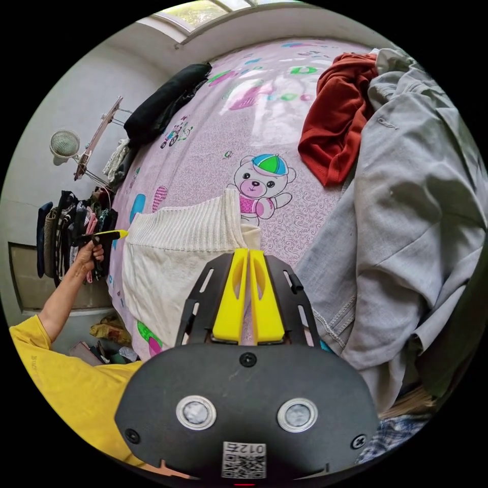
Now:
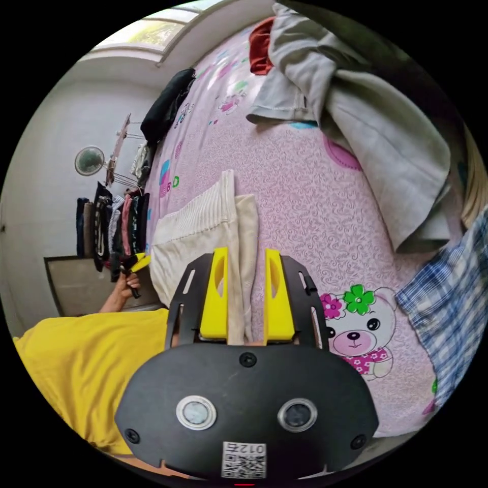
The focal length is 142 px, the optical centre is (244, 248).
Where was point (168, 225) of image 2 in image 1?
[144, 315]
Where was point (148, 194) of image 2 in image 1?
[116, 214]
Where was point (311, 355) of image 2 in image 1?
on the gripper
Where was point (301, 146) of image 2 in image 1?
hidden
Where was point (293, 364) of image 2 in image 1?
on the gripper
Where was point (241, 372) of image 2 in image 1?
on the gripper
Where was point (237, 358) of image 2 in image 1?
on the gripper
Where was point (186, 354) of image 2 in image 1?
on the gripper
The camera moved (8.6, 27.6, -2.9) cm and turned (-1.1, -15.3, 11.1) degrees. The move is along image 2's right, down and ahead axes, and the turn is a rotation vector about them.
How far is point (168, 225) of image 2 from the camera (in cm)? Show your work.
In image 1: (144, 315)
Lens distortion: too large to triangulate
Estimated depth ≈ 38.3 cm
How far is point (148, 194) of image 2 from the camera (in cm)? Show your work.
In image 1: (116, 214)
Lens distortion: too large to triangulate
Estimated depth ≈ 77.4 cm
